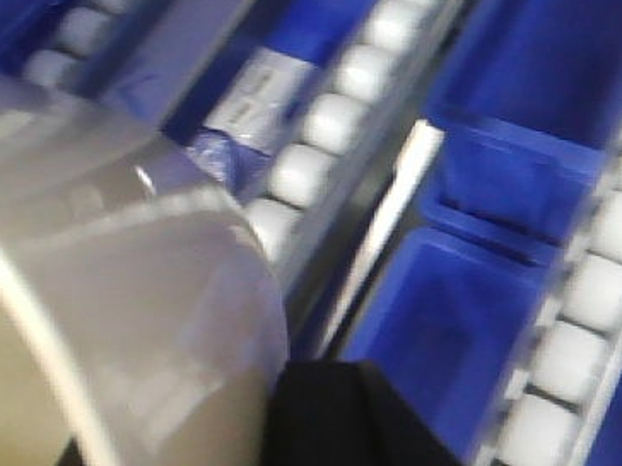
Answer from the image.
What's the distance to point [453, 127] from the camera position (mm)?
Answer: Roughly 722 mm from the viewpoint.
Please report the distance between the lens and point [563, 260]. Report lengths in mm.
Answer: Estimated at 397 mm.
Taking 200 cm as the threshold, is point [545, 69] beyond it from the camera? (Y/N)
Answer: N
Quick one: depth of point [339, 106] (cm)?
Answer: 44.2 cm.
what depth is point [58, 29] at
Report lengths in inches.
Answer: About 19.9 in.
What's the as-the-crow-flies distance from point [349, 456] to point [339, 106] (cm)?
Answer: About 35.5 cm.
